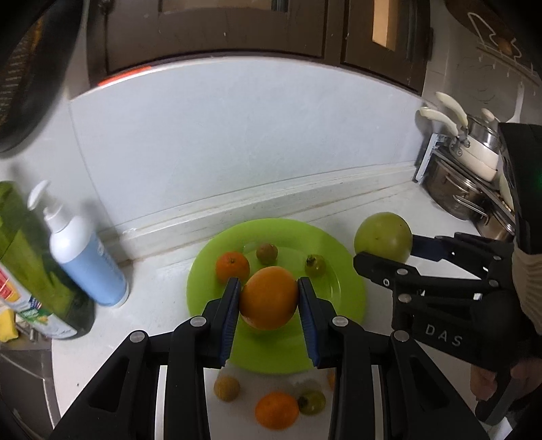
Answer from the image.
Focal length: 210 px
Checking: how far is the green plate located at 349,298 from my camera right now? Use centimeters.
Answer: About 23.7 centimeters.
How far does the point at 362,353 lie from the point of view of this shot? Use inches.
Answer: About 2.2 inches.
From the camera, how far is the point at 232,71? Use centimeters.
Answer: About 18.6 centimeters.
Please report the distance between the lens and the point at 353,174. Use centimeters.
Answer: About 39.1 centimeters.
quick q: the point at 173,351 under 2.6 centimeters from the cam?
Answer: Nope.
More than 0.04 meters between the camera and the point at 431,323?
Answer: Yep.
